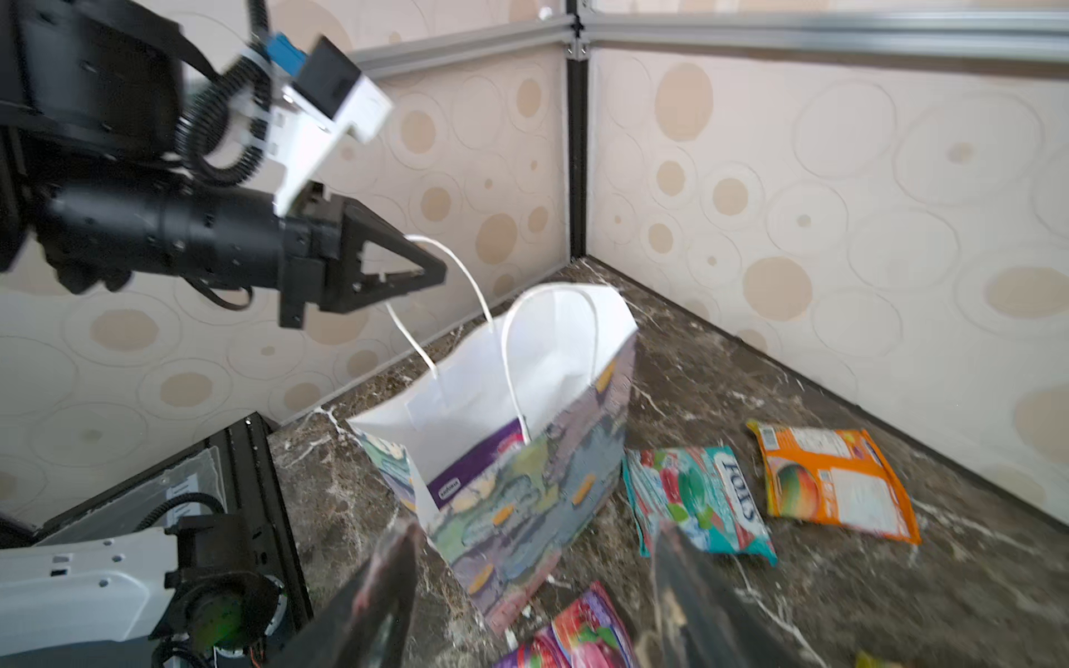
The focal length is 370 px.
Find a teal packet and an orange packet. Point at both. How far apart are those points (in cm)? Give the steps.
Teal packet: pixel (688, 488), depth ≈ 45.4 cm
Orange packet: pixel (829, 476), depth ≈ 45.2 cm
Offset in the image plane ≈ 17.1 cm
Depth offset = 45.4 - 45.2 = 0.2 cm
Total distance = √(offset in the image plane² + depth offset²) = √(17.1² + 0.2²) = 17.1 cm
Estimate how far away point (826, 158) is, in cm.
48.1
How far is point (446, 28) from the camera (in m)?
0.548
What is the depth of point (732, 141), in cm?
56.0
